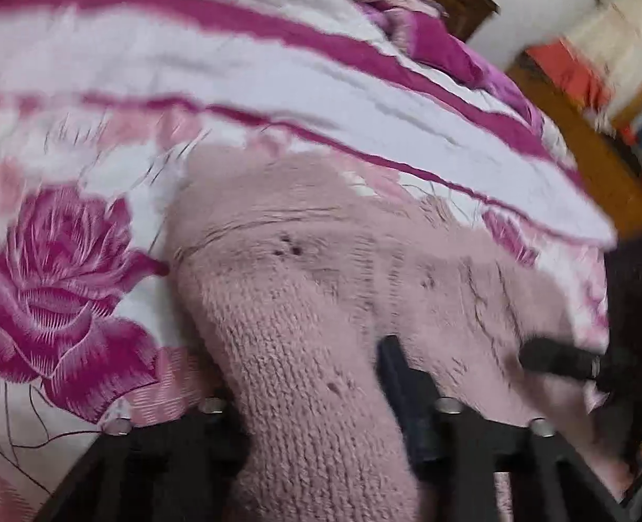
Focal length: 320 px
Are the camera and the pink knitted sweater at <311, 330> more than 0.2 m apart? (Y/N)
Answer: N.
Are the camera and the bed at <69, 131> more than 0.06 m apart? (Y/N)
Answer: Y.
Are the camera and the point at <222, 81> more than 0.5 m apart? (Y/N)
Answer: N.
Are the camera and the point at <448, 157> more than 0.2 m apart? (Y/N)
Answer: Y.
Are the camera and the point at <146, 71> more than 0.09 m apart? (Y/N)
Answer: Y.
Are the camera and the point at <256, 381> more than 0.04 m apart? (Y/N)
Answer: Y.
Tell me the distance from the camera to the point at <144, 157>. Report lengths in m.
Answer: 0.142 m.
How much further from the lens than the point at <116, 287> is the point at <517, 369>? Report lengths in m.
Answer: 0.031 m.
